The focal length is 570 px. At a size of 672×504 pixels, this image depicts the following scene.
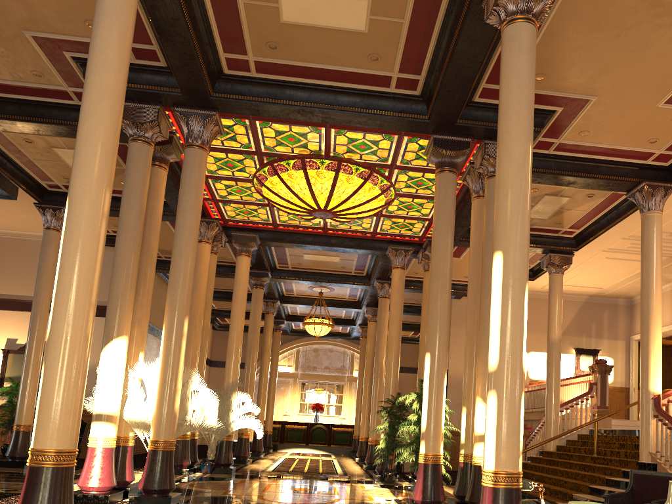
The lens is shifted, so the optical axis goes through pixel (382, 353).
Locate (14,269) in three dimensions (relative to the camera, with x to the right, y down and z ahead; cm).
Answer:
(-1051, -241, 1630)

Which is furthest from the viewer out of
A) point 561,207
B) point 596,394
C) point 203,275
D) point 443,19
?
point 596,394

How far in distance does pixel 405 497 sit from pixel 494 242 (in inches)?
251

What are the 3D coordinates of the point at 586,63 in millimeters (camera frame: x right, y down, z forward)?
(2685, -3863, 7608)

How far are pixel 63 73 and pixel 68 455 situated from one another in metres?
6.55

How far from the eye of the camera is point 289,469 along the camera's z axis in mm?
15858

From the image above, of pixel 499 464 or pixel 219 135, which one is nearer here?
pixel 499 464

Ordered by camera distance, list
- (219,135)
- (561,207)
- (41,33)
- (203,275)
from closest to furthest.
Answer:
(41,33)
(219,135)
(561,207)
(203,275)

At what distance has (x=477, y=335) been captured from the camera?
380 inches

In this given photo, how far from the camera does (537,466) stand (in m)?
12.8

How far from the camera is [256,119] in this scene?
367 inches

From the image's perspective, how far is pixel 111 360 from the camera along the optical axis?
8.17 metres

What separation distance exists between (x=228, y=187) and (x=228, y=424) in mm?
5308

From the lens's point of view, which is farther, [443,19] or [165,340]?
[165,340]

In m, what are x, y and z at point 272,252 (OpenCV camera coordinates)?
(-3.22, -2.96, 16.64)

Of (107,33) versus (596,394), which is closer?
(107,33)

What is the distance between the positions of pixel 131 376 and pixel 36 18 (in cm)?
489

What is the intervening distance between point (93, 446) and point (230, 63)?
224 inches

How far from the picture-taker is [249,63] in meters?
7.98

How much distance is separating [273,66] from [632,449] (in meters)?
9.30

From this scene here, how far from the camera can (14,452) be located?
12.3m

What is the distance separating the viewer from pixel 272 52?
7.72 m

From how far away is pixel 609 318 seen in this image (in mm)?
20273
